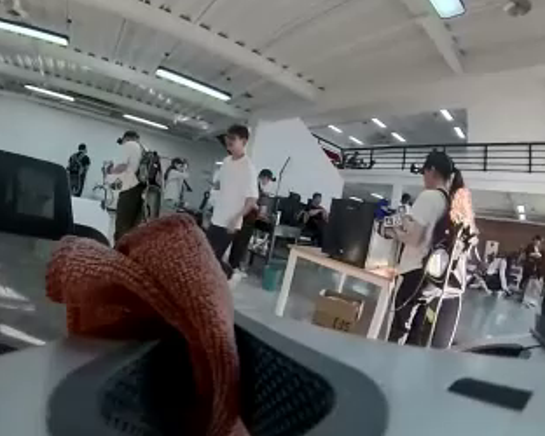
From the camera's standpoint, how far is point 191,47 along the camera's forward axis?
2962 mm

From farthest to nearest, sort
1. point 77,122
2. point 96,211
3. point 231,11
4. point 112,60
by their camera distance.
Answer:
point 77,122, point 112,60, point 96,211, point 231,11

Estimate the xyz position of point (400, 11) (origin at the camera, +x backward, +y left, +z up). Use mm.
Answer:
(-1932, -1252, 1764)

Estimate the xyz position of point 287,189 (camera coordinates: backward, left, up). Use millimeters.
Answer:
(-5414, -308, 578)

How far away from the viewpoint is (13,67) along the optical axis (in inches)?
114.37

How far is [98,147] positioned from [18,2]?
319.3 cm

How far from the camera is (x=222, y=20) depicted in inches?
92.86

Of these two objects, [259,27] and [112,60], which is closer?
[259,27]

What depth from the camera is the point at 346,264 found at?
2.127 meters

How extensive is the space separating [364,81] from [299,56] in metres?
0.991

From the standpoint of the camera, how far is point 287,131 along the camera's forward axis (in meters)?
5.267

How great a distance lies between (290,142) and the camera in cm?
534.3

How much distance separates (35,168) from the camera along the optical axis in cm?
40.6

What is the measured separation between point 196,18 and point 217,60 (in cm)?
92.0

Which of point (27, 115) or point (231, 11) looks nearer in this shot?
point (231, 11)

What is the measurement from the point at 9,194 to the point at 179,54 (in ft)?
12.079

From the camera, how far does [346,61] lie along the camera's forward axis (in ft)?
9.683

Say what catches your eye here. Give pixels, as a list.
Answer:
- cloth [166, 316]
